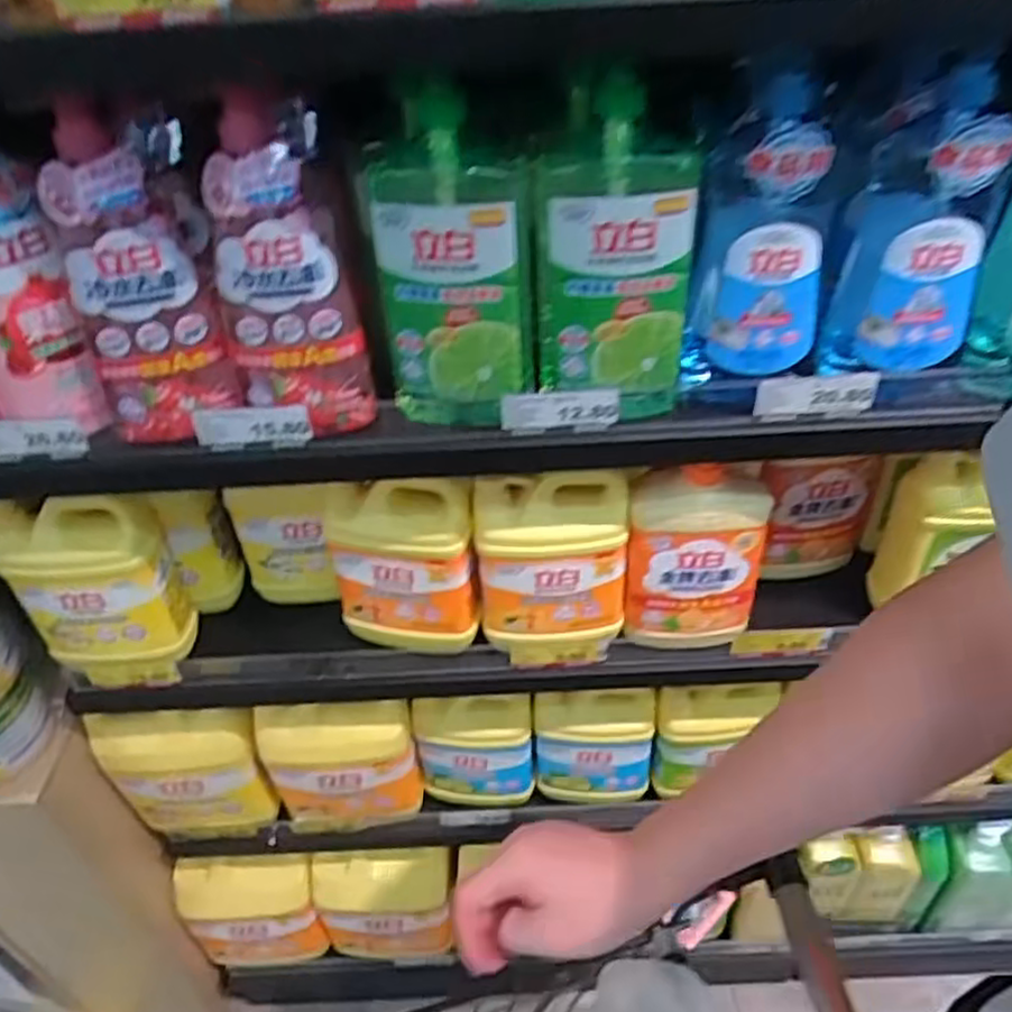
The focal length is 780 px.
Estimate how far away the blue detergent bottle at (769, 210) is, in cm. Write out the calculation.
Edge pixels: (788, 69), (745, 379)
Physical span ≈ 24.4 cm
Apparent span = sqrt((788 - 745)^2 + (379 - 69)^2) = 313 px
Distance from the camera = focal length * physical span / apparent span = 780 * 24.4 / 313 = 60.8 cm
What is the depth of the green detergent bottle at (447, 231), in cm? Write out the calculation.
Edge pixels: (440, 79), (451, 426)
Physical span ≈ 27.7 cm
Apparent span = sqrt((451 - 440)^2 + (426 - 79)^2) = 347 px
Distance from the camera = focal length * physical span / apparent span = 780 * 27.7 / 347 = 62.3 cm
